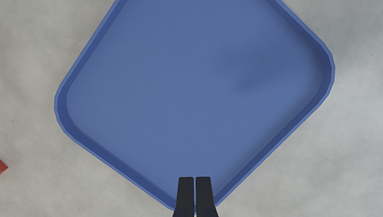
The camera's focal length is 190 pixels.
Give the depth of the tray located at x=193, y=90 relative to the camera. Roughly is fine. 25 cm, roughly.
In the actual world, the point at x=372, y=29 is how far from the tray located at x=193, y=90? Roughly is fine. 24 cm
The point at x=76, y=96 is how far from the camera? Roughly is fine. I'd say 26 cm.
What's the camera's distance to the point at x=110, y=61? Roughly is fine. Depth: 24 cm.
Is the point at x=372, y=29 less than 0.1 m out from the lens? No.
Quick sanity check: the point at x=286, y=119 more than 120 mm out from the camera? Yes.
